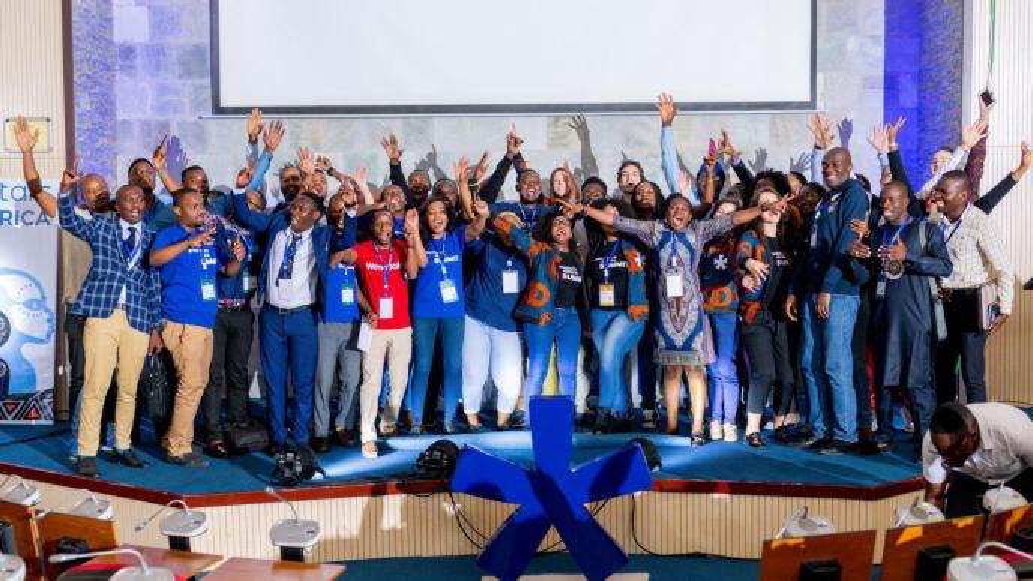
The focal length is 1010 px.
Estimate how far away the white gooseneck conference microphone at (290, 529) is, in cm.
306.8
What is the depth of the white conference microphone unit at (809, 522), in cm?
300.6
